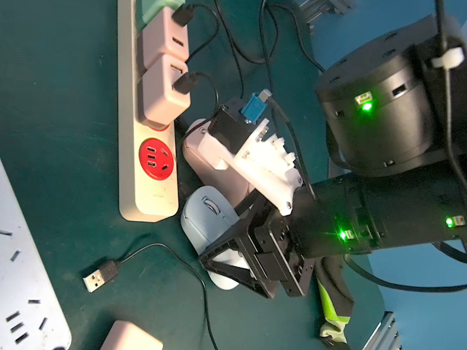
Q: From the jaws, how far left or right is the USB connector at (x=107, y=271), in mm?
A: To be in line with the USB connector at (x=107, y=271), the fingertips should slide 72 millimetres left.
Q: how far do I still have to push forward to be even with the USB connector at (x=107, y=271)
In mm, please.
A: The remaining forward travel before the fingers are even with the USB connector at (x=107, y=271) is 109 millimetres.
